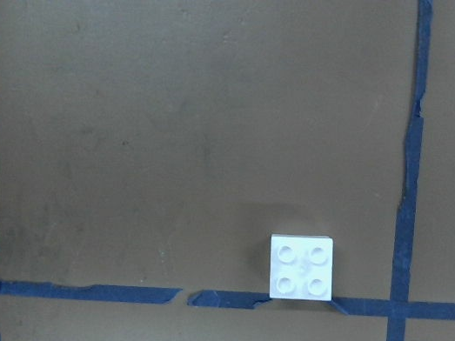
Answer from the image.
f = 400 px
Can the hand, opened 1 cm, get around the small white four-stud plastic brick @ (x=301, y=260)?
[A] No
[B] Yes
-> A
